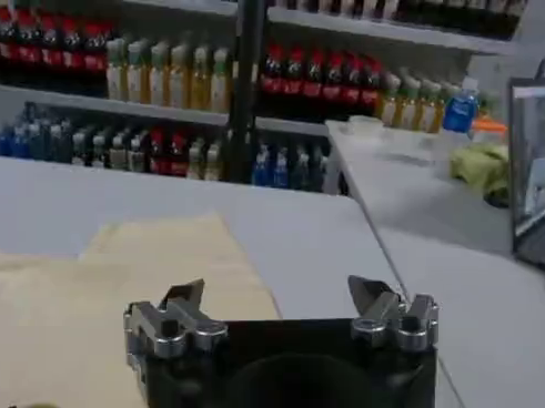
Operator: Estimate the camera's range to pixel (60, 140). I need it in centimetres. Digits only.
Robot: 133.9
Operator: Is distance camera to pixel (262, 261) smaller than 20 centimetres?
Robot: Nope.
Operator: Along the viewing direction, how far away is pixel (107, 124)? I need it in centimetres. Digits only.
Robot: 152.0
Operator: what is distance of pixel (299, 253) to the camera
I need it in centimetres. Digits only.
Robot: 47.6
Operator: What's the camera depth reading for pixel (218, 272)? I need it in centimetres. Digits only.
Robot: 41.8
